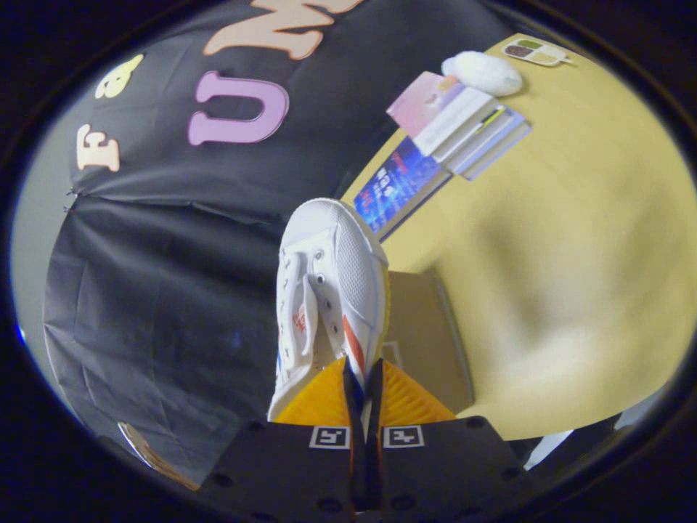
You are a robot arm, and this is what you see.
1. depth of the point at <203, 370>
60.0 cm
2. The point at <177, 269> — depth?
69.6 cm
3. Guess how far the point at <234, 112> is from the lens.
49.0 cm
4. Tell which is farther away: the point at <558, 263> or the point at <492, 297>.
the point at <492, 297>
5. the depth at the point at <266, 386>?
66.7 cm
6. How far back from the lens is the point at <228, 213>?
86.2 cm
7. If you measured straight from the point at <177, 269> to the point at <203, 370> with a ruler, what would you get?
40.6 cm
